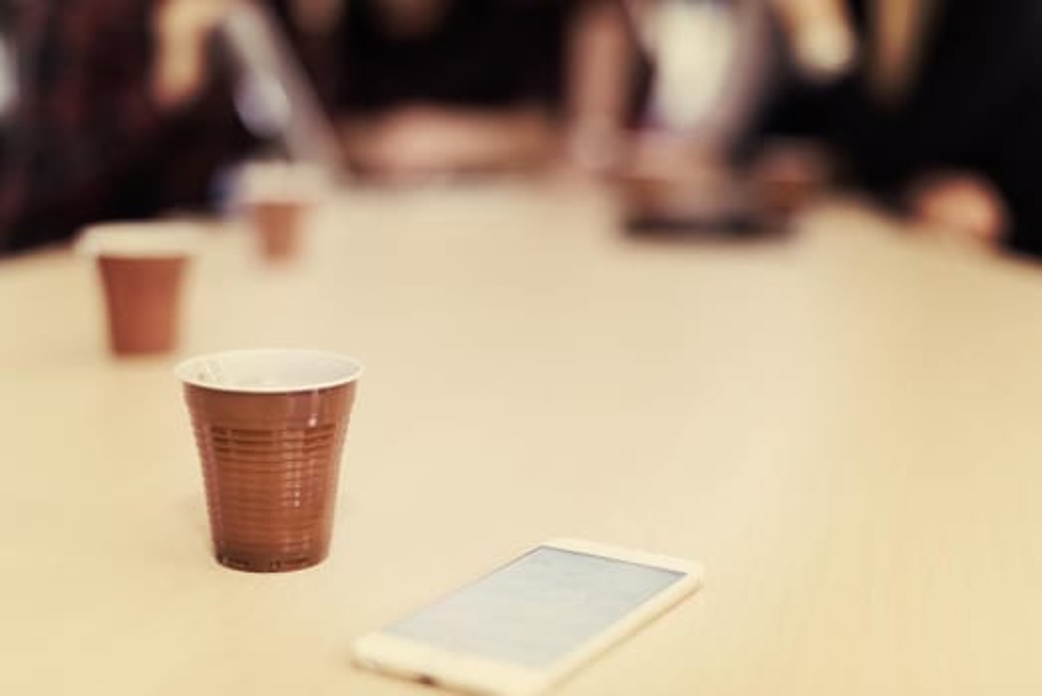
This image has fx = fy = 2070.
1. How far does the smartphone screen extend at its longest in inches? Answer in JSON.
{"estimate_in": 4.2}
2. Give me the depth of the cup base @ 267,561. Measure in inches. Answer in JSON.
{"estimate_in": 30.6}
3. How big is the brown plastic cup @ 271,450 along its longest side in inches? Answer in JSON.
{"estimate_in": 3.2}
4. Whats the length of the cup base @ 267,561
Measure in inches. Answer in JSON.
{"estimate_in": 1.6}
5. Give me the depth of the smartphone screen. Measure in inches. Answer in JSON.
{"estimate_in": 28.8}
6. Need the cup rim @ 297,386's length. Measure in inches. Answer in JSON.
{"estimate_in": 2.8}
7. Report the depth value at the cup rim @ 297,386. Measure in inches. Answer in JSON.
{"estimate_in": 30.0}
